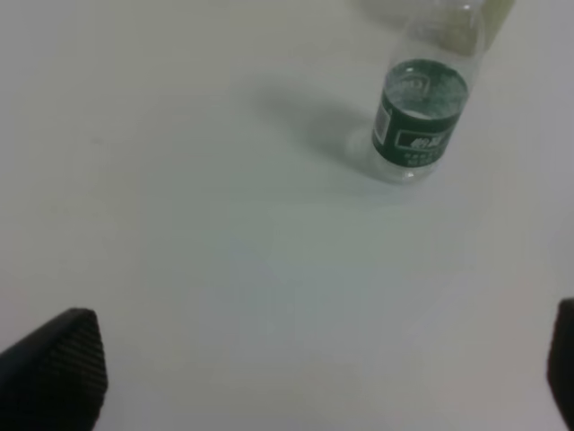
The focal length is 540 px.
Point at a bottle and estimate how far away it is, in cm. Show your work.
Location: (435, 63)
Opposite edges: (387, 74), (466, 101)
Apparent size = sqrt((466 - 387)^2 + (101 - 74)^2) = 83 px
Physical size: about 5.1 cm
Depth = focal length * physical size / apparent size = 540 * 5.1 / 83 = 33.2 cm
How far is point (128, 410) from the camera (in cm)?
29.1
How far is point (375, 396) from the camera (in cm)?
30.6
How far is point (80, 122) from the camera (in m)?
0.418
